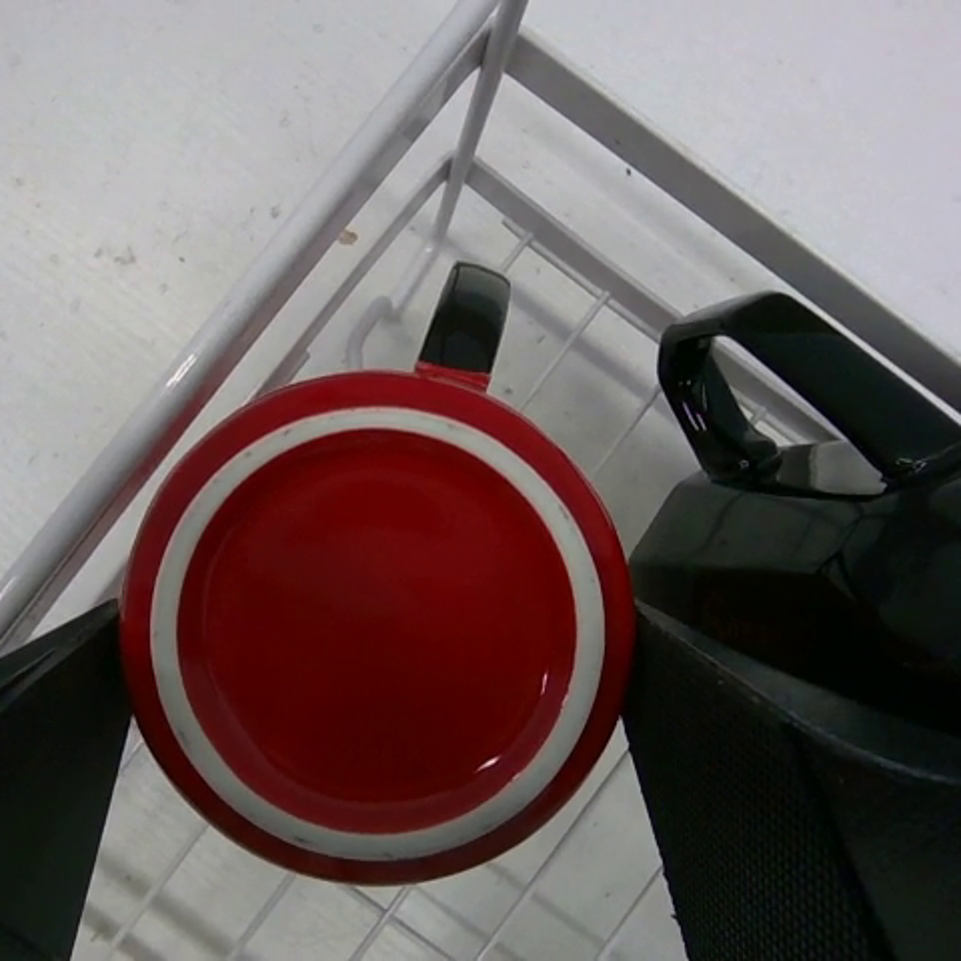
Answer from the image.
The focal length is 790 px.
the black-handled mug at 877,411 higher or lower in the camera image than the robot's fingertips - Higher
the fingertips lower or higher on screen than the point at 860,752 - Higher
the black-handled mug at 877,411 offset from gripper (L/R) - Right: 8.7 cm
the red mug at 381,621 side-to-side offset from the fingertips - Right: 0.2 cm
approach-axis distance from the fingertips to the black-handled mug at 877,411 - 1.4 cm
